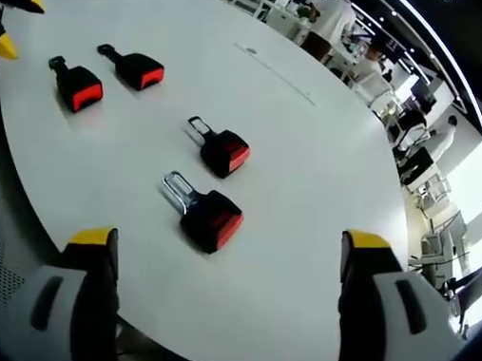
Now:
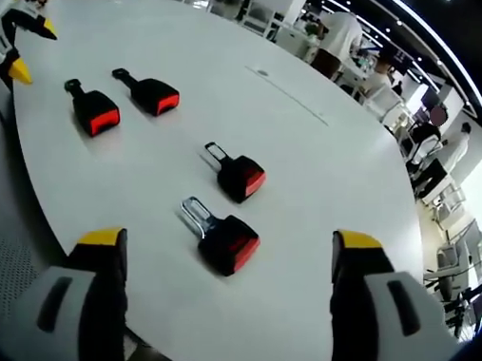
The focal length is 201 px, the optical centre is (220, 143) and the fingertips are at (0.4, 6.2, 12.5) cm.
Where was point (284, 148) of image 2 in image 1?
[270, 125]
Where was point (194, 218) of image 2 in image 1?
[176, 194]
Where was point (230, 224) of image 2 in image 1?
[213, 199]
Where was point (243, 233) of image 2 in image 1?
[227, 209]
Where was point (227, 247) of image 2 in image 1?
[209, 223]
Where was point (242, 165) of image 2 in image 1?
[226, 140]
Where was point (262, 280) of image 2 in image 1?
[246, 258]
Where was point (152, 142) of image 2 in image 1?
[135, 117]
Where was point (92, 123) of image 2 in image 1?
[75, 99]
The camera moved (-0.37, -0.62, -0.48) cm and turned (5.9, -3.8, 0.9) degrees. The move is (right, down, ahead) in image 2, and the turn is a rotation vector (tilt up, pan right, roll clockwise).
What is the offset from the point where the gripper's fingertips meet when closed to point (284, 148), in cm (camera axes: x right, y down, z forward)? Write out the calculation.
Match in image 1: (270, 125)
Lens distortion: small
With the camera's turn undone = (270, 125) rotated by (-5.9, 3.8, -0.9) degrees = (284, 145)
Shift in y = 145 - 148 = -3 px, too small to triangulate
Depth ≈ 34.6 cm
Right of the camera ≈ 11.4 cm
Down from the camera ≈ 0.9 cm
From the fingertips = (right, down, depth) - fingertips = (11.4, 0.9, 34.6) - (0.4, 6.2, 12.5) = (11.0, -5.3, 22.1) cm
Between the fingers? no
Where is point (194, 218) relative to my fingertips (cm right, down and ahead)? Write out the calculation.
Match in image 1: (176, 194)
Lens distortion: small
With the camera's turn undone = (176, 194) rotated by (-5.9, 3.8, -0.9) degrees = (190, 217)
Shift in x = 190 - 194 = -4 px, too small to triangulate
Depth ≈ 20.0 cm
Right of the camera ≈ -2.8 cm
Down from the camera ≈ 7.9 cm
From the fingertips = (right, down, depth) - fingertips = (-2.8, 7.9, 20.0) - (0.4, 6.2, 12.5) = (-3.2, 1.7, 7.5) cm
Between the fingers? no
